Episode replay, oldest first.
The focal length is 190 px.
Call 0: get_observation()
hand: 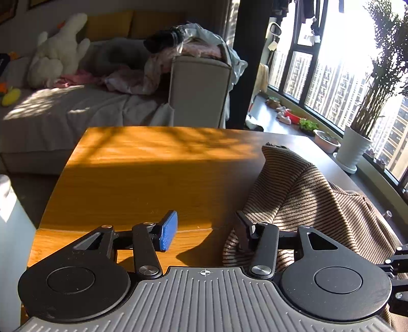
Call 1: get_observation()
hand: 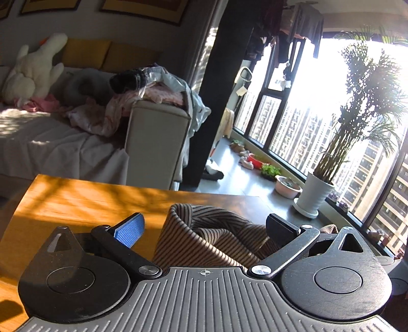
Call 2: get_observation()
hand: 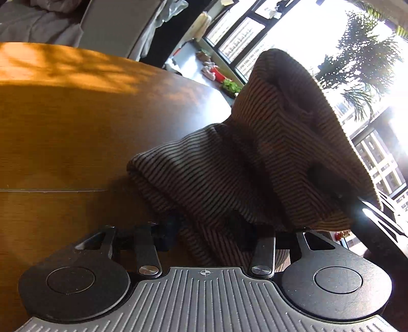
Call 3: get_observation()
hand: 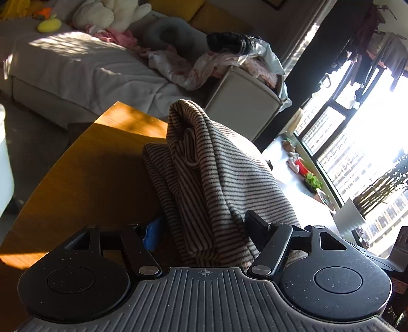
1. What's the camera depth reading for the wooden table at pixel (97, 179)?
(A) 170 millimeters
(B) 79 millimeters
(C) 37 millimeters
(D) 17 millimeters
A
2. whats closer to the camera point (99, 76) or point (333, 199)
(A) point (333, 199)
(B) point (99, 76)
B
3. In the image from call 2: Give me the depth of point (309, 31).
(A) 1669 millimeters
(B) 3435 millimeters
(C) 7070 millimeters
A
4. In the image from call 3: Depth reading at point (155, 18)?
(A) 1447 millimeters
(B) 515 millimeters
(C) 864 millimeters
C
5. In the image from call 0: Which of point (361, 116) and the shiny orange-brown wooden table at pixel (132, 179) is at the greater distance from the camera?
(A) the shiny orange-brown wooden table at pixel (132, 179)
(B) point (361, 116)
B
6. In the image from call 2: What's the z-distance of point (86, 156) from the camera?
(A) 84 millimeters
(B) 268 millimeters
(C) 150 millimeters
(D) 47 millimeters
C
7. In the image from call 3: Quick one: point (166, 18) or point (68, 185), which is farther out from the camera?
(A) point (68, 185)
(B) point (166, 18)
B
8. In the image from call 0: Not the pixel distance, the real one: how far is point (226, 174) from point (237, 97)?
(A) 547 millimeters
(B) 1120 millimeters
B
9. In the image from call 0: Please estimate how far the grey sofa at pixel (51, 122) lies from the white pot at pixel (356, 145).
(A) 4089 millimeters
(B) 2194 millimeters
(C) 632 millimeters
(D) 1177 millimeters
B
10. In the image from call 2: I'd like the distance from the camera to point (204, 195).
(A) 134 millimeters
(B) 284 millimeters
A
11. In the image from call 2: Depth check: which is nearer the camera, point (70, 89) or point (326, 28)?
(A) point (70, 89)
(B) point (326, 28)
A
